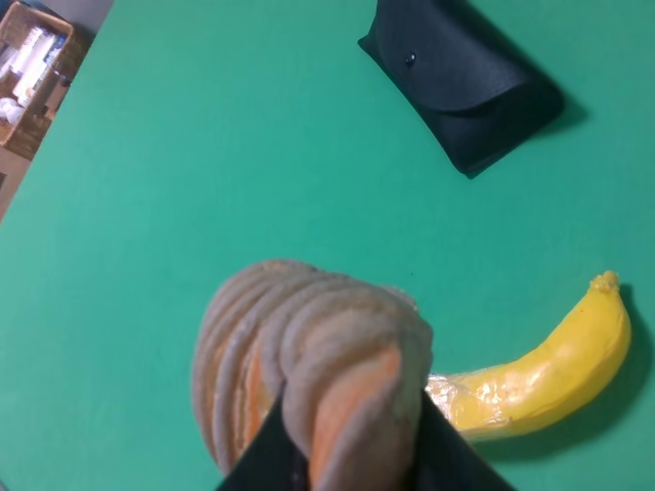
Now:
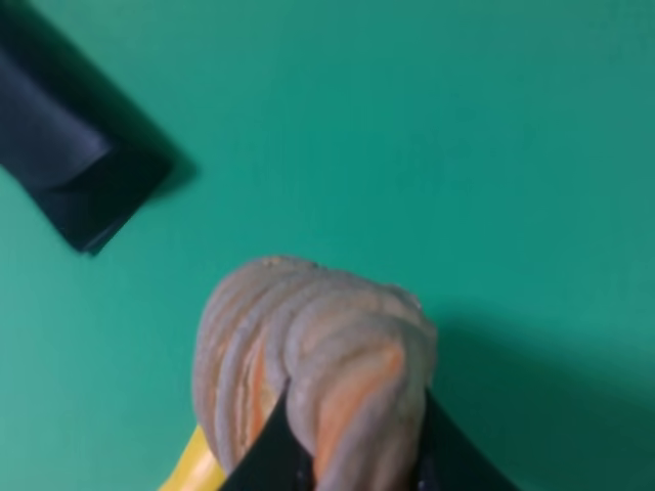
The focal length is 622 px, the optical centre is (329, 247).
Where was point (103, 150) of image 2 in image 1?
[514, 82]
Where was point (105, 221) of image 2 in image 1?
[491, 149]
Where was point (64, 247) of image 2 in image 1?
[445, 170]
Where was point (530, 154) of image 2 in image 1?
out of view
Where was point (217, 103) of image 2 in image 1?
[617, 60]
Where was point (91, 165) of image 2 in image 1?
[501, 93]
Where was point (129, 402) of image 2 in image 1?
[484, 301]
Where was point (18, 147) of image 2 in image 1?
[435, 79]
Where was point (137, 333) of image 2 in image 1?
[501, 246]
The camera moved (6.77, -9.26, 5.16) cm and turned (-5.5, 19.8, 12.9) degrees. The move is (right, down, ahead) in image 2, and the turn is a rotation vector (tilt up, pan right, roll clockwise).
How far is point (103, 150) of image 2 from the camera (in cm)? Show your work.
Match in image 1: (514, 82)
Lens distortion: small
Corrected for the turn = (514, 82) rotated by (5.5, -19.8, -12.9) degrees = (250, 9)
Shift in x = 250 - 103 = 147 px
Pixels from centre = 250 - 329 = -79 px
Depth = (focal length * move right - pixels from centre * move ahead) / shift = (622 * 6.77 - (-79) * 5.16) / 147 = (4210.94 - (-407.64)) / 147 = 4618.58 / 147 = 31.4 cm
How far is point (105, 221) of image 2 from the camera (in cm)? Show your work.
Match in image 1: (491, 149)
Lens distortion: small
Corrected for the turn = (491, 149) rotated by (5.5, -19.8, -12.9) degrees = (242, 80)
Shift in y = 80 - 221 = -141 px
Pixels from centre = 80 - 247 = -167 px
Depth = (focal length * move down - pixels from centre * move ahead) / shift = (622 * (-9.26) - (-167) * 5.16) / (-141) = (-5759.72 - (-861.72)) / (-141) = -4898 / (-141) = 34.7 cm
